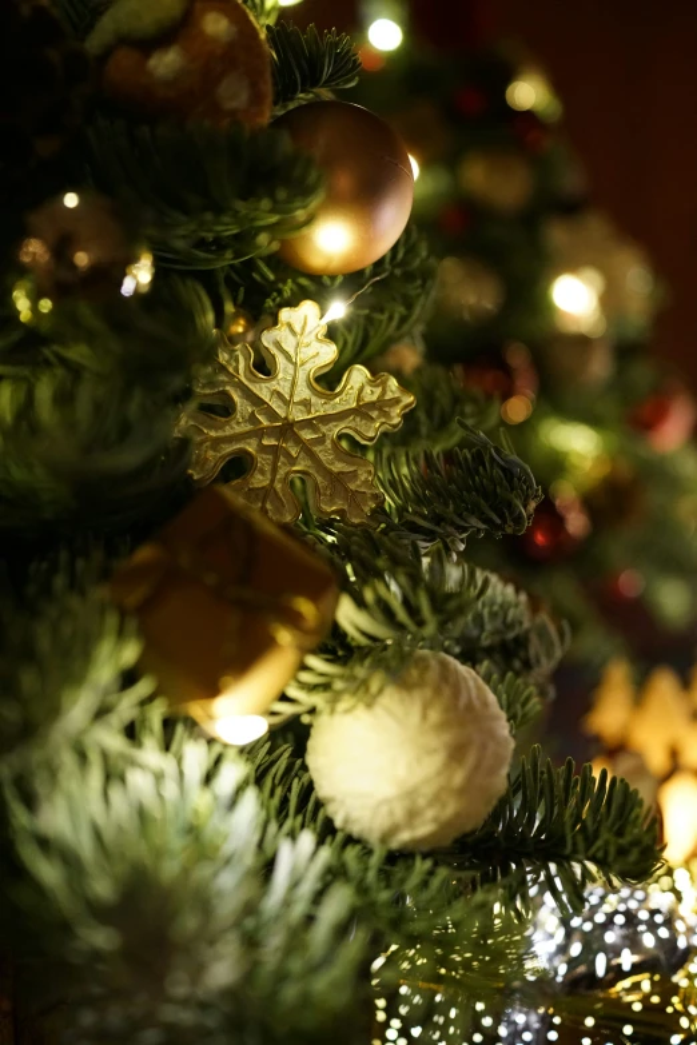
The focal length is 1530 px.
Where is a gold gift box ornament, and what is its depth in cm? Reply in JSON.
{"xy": [226, 611], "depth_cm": 46.7}
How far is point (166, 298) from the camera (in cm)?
49.3
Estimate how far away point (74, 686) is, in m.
0.439
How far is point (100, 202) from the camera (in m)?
0.488
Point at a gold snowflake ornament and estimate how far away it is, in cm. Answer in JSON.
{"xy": [293, 422], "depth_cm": 56.3}
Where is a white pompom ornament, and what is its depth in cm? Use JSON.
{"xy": [414, 758], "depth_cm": 49.1}
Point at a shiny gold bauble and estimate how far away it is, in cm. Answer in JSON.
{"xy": [350, 187], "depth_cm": 54.8}
